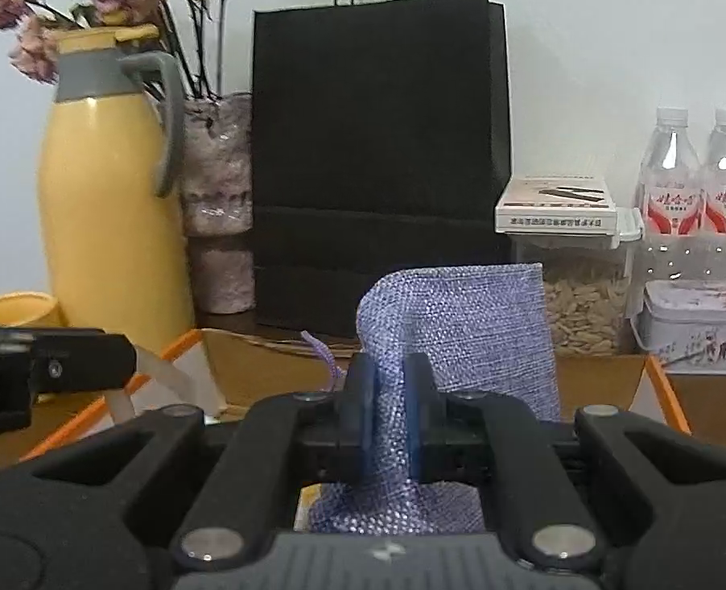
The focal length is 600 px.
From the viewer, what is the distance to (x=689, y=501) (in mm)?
60

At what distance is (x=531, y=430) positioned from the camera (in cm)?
8.8

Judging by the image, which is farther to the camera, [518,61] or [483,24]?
[518,61]

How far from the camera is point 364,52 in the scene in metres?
0.464

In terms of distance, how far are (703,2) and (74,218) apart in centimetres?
58.2

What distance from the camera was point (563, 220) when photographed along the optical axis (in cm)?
43.4

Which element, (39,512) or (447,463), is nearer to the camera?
(39,512)

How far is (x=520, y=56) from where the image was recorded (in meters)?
0.515

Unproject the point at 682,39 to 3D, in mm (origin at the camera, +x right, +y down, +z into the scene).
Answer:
(293, -229, 458)

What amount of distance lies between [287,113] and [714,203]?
392mm

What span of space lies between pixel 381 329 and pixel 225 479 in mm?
66

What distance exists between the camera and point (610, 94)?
1.648ft

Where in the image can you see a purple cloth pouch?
(464, 318)

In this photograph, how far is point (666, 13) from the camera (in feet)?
1.489

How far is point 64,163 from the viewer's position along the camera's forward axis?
1.452ft

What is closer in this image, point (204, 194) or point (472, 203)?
point (472, 203)

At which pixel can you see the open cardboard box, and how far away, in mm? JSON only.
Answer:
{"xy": [649, 374], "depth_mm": 347}

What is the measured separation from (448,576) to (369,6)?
468mm

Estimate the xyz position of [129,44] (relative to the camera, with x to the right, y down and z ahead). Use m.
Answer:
(-0.208, -0.213, 0.464)
